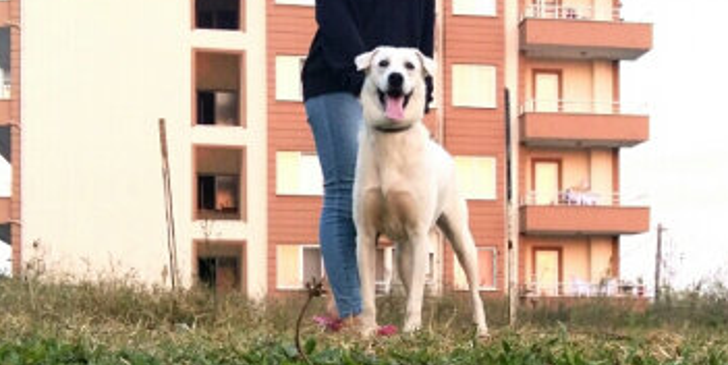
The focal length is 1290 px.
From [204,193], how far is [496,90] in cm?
883

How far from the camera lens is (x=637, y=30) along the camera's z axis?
3656cm

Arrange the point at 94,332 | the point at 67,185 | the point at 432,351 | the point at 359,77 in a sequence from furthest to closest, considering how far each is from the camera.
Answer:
the point at 67,185 → the point at 359,77 → the point at 94,332 → the point at 432,351

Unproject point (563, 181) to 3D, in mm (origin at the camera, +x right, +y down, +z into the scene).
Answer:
(5937, -29, 38140)

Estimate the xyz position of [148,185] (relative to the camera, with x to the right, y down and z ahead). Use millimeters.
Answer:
(-5708, 72, 35122)

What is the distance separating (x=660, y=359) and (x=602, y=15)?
34.0 meters

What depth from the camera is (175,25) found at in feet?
117

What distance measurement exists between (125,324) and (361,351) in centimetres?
304

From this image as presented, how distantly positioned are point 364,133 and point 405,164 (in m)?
0.27

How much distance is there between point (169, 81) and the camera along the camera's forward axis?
117 ft

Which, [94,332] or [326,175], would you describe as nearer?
[94,332]

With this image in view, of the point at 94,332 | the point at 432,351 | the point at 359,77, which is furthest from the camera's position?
the point at 359,77

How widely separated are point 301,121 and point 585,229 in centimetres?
860

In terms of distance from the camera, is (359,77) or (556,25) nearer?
(359,77)

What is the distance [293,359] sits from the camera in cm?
374

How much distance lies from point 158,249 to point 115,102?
4.14 meters

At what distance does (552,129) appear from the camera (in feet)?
120

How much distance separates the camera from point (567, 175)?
38186 mm

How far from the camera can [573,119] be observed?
36617 millimetres

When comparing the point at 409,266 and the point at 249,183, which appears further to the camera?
the point at 249,183

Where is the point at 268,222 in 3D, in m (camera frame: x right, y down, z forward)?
(-2.55, 1.08, 35.24)

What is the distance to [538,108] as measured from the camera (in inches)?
1484

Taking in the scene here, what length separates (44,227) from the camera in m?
34.3
